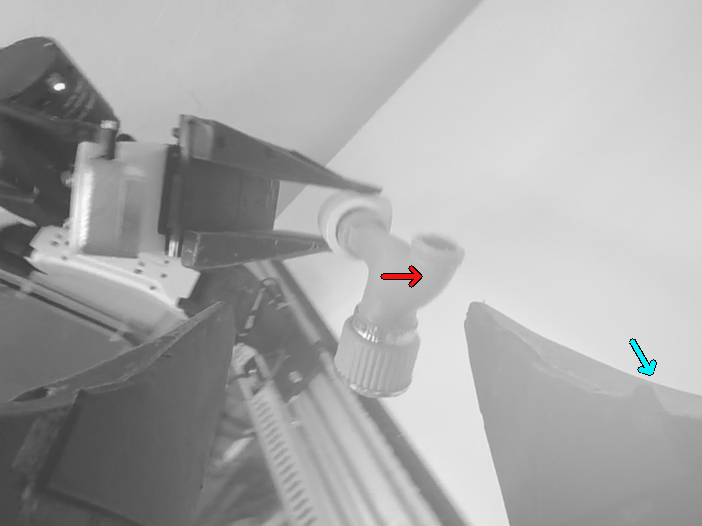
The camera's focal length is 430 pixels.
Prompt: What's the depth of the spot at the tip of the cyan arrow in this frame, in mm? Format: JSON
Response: {"value_mm": 325}

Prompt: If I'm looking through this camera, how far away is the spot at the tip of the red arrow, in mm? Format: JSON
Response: {"value_mm": 166}

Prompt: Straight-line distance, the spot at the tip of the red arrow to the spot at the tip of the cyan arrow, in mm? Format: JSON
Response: {"value_mm": 268}

